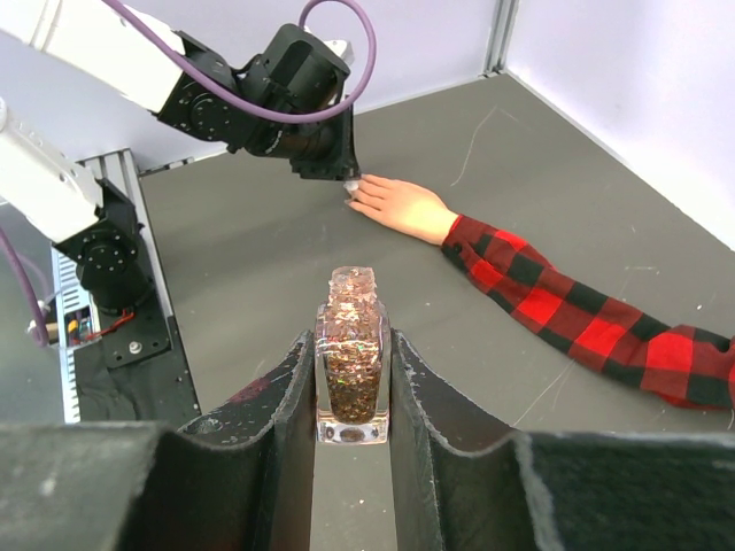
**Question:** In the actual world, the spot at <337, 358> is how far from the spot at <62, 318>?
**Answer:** ~559 mm

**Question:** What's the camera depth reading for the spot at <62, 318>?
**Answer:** ~543 mm

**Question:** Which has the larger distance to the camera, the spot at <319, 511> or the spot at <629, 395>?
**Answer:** the spot at <629, 395>

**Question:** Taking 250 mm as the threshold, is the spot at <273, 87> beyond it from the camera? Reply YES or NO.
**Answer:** YES

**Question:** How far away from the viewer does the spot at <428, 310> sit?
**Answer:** ~548 mm

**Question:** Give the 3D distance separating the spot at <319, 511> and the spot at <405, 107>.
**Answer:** ~666 mm

